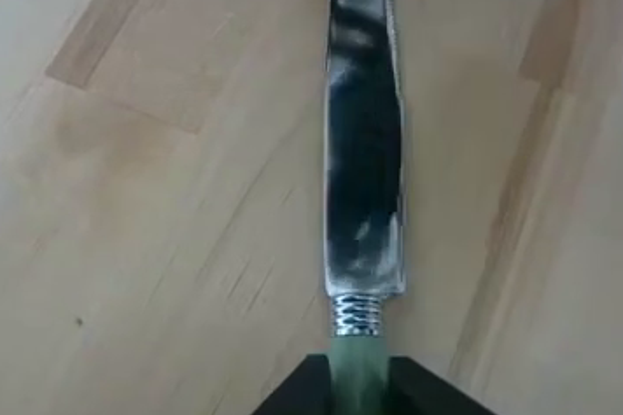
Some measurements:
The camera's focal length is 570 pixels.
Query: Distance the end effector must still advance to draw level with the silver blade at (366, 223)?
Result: 1.8 centimetres
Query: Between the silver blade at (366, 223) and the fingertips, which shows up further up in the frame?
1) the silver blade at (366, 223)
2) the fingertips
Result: 1)
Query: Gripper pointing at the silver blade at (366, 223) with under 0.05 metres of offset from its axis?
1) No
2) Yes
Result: 2)
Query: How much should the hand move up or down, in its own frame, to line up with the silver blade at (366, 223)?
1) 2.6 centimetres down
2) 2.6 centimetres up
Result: 2)
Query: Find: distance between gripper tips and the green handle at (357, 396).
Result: 0.4 centimetres
